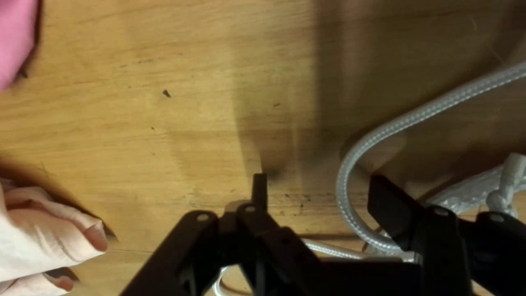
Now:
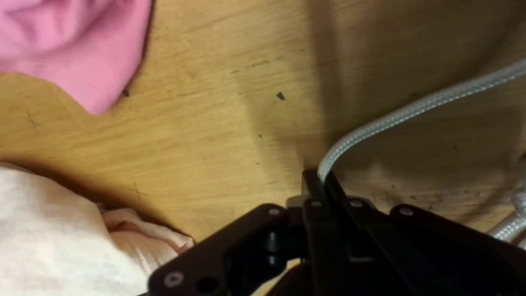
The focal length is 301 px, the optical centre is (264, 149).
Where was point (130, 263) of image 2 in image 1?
[27, 240]
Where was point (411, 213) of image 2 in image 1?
on the gripper
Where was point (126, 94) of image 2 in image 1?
[25, 76]
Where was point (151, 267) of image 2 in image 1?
[51, 245]
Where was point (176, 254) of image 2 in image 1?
[81, 235]
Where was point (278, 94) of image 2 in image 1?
[164, 92]
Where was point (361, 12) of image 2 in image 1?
[226, 27]
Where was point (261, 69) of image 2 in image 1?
[147, 66]
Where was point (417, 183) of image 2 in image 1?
[289, 183]
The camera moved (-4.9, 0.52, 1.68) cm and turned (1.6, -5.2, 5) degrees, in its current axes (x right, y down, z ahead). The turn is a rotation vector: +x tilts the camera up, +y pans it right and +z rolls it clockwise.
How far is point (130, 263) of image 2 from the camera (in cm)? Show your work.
Same point in image 1: (27, 240)
Lens distortion: small
Without the rotation = (27, 240) rotated by (-1.6, 5.2, -5) degrees = (75, 261)
Shift in x = 75 - 130 = -55 px
Pixels from centre = 75 - 264 = -189 px
Depth = (focal length · move right - pixels from centre · move ahead) / shift = (301 · (-4.9) - (-189) · 1.68) / (-55) = (-1474.9 - (-317.52)) / (-55) = -1157.38 / (-55) = 21.0 cm
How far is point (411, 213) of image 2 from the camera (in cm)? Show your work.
Same point in image 1: it moves with the camera, so can't triangulate
Estimated depth ≈ 11.8 cm
